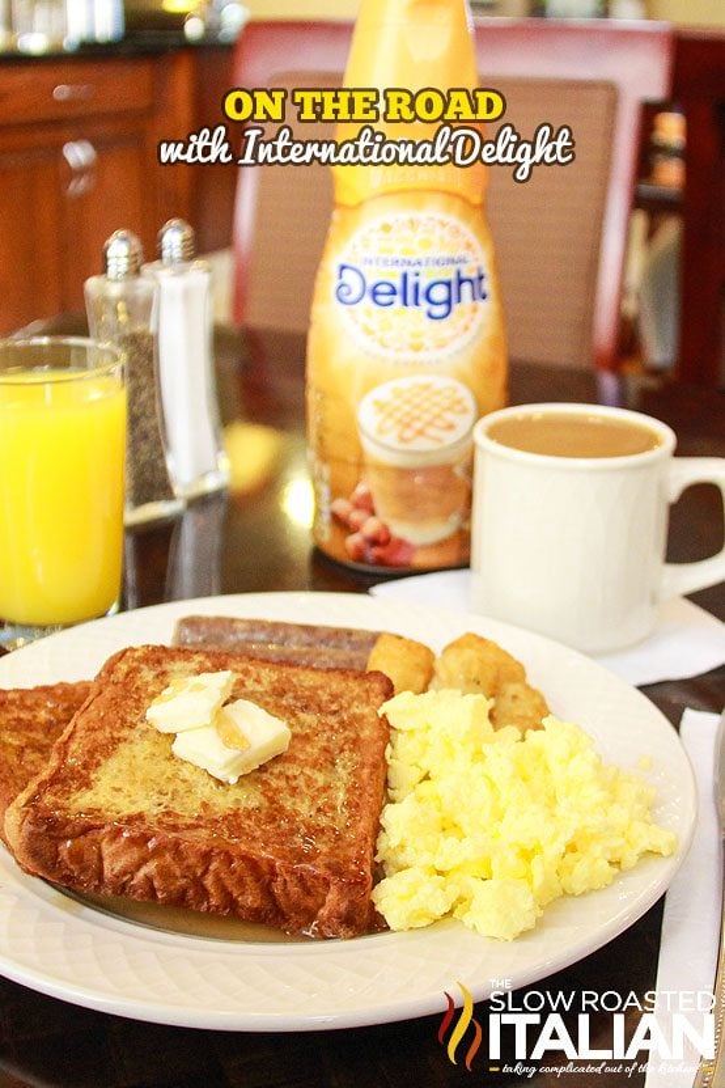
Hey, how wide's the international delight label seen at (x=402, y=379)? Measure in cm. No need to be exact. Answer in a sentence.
The width across the international delight label seen at (x=402, y=379) works out to 9 cm.
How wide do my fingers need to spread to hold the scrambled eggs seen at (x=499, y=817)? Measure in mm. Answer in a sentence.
The scrambled eggs seen at (x=499, y=817) measures 102 mm across.
